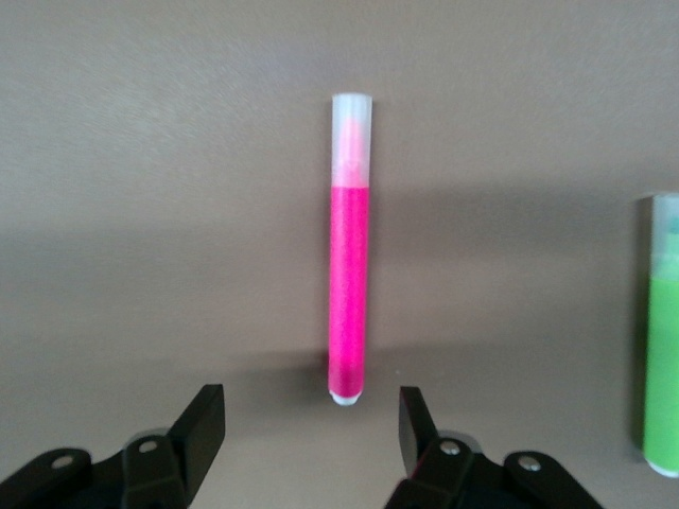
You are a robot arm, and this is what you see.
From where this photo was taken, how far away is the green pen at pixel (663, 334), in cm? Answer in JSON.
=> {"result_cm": 17.7}
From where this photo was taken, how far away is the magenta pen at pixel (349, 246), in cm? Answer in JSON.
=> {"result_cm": 16.9}
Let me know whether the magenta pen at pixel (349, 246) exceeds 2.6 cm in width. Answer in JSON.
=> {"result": false}
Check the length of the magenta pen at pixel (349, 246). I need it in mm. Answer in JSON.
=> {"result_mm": 132}
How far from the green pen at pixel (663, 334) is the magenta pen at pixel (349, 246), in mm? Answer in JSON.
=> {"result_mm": 142}
